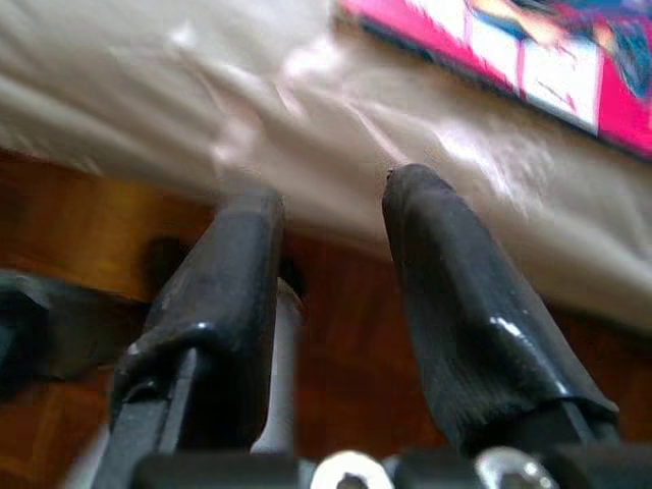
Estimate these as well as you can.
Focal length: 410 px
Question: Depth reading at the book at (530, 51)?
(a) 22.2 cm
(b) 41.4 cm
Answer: a

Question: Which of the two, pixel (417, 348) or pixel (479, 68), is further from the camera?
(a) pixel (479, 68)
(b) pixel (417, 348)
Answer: a

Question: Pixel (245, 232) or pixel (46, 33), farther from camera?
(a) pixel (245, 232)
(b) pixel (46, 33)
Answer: b

